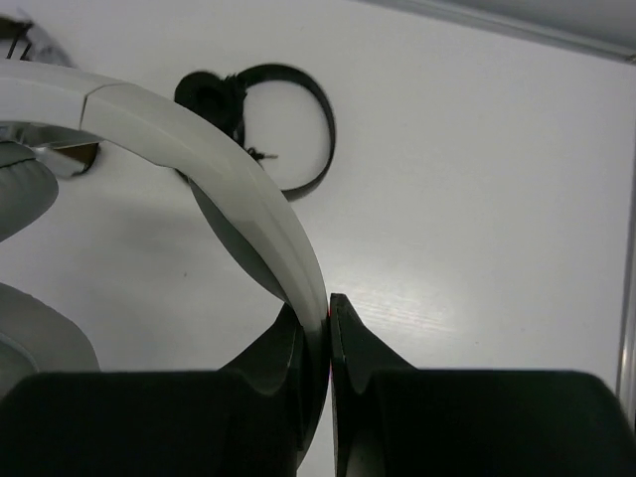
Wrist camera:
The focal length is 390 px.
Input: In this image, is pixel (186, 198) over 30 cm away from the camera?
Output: yes
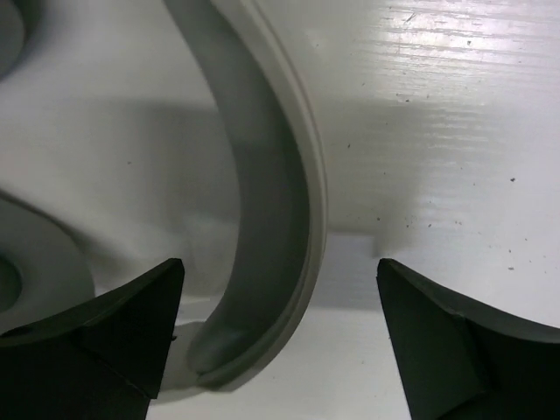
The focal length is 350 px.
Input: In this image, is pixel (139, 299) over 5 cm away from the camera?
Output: yes
